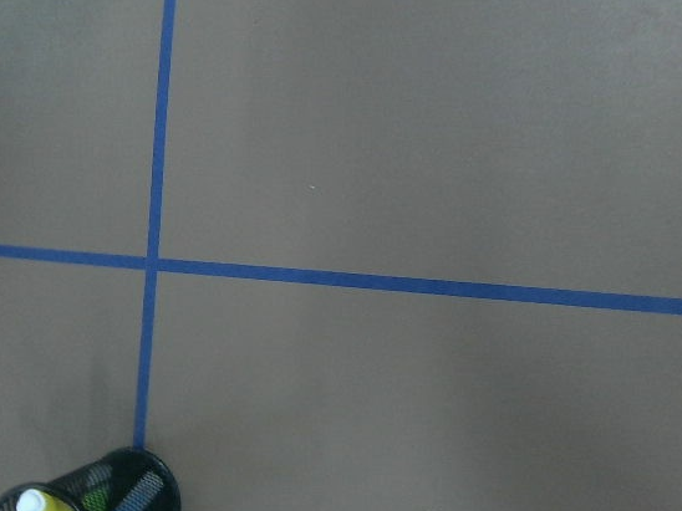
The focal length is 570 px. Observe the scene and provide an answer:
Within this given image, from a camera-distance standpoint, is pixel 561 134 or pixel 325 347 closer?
pixel 561 134

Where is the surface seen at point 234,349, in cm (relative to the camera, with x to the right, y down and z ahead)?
(-7.9, 7.0, 42.6)

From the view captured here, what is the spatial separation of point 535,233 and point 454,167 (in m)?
0.069

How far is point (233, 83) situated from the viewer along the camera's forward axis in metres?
0.436

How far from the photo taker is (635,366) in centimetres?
35.4

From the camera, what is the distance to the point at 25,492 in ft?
1.095

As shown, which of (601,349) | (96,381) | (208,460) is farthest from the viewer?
(96,381)

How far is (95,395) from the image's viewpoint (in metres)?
0.455

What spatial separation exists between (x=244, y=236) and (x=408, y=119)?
0.146 metres

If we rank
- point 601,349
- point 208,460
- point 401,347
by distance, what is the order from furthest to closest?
point 208,460
point 401,347
point 601,349

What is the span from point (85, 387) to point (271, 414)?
0.159 m

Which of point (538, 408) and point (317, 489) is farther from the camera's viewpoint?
point (317, 489)

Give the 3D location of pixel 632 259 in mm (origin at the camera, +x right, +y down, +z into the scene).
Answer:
(184, 2, 357)

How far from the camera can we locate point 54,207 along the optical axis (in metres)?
0.474

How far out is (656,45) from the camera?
1.181 ft

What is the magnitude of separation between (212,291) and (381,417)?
0.510 ft

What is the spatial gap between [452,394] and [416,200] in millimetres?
134

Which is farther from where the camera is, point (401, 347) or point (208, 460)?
point (208, 460)

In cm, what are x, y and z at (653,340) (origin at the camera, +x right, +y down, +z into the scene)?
(19.5, 5.3, 35.2)

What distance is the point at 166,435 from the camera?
0.437m

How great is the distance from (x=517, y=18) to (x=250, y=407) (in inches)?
12.94

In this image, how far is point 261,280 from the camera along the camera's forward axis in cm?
42.3

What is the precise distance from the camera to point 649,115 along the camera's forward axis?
0.359 metres
